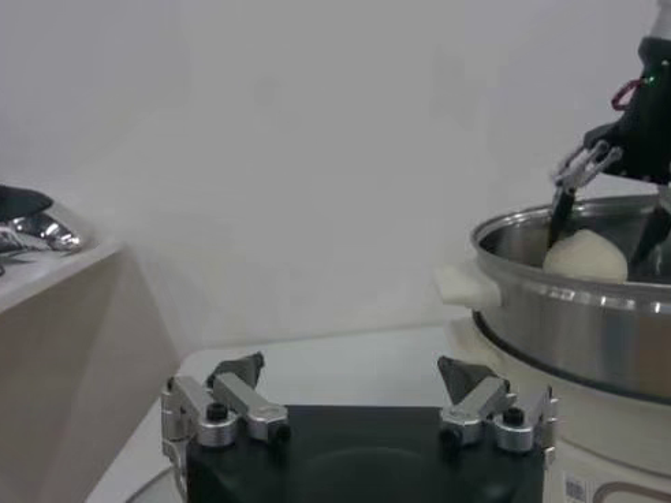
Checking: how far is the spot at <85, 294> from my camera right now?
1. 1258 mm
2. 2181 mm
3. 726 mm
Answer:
3
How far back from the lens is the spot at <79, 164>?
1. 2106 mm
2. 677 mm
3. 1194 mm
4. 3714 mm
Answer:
2
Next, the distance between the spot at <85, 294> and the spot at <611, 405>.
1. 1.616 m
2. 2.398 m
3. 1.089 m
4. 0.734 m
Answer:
4
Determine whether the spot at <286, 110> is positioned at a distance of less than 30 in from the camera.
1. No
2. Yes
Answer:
2
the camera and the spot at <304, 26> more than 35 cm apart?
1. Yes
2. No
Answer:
1
